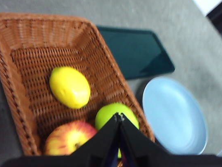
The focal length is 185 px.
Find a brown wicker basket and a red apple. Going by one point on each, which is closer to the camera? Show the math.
Brown wicker basket: pixel (30, 36), depth ≈ 34.1 cm
Red apple: pixel (69, 136), depth ≈ 23.7 cm
Compare the depths: 23.7 < 34.1
Answer: red apple
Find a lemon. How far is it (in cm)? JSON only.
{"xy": [70, 86], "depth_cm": 28.9}
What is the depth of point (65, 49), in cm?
39.2
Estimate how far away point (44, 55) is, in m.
0.36
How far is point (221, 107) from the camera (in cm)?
61.2
